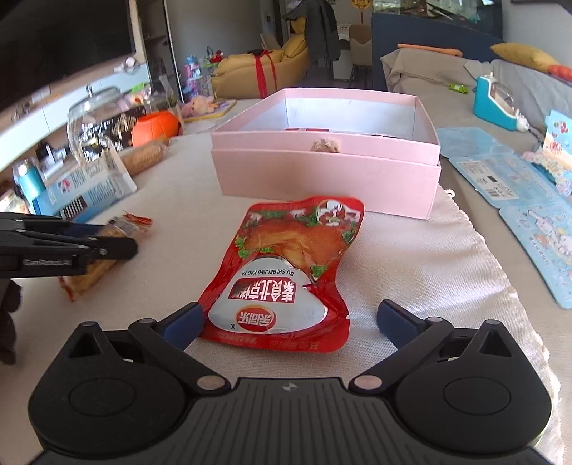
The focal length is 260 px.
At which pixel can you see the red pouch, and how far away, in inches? (x=286, y=268), 6 in
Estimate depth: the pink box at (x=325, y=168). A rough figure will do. 8 in.
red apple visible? No.
